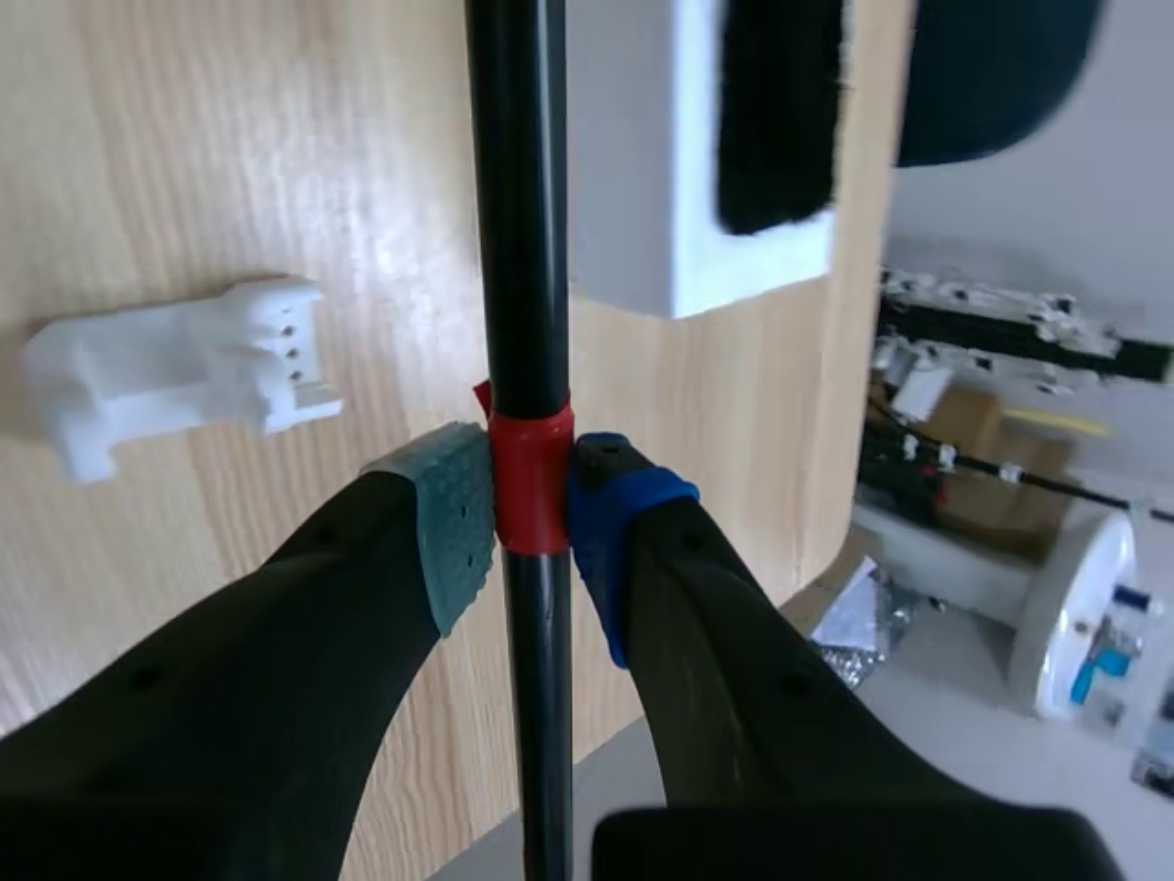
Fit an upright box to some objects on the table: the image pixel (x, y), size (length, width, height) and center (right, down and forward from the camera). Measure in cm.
1. white plastic bracket: [246, 355], [8.2, 4.5, 6.1], [-11.4, -1.7, 21.5] cm

